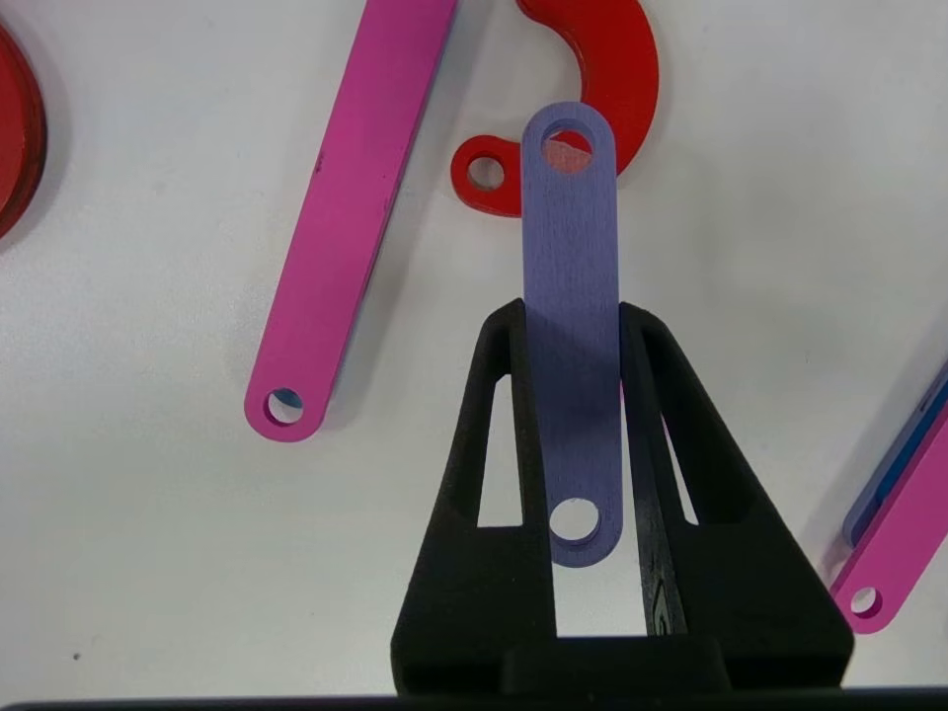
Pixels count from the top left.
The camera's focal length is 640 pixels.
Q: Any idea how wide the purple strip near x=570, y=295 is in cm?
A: 1.8 cm.
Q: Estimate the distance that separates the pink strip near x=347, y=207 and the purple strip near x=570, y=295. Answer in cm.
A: 6.7 cm.
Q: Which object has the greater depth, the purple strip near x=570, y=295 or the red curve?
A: The red curve.
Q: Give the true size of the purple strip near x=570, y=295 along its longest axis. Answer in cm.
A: 8.9 cm.
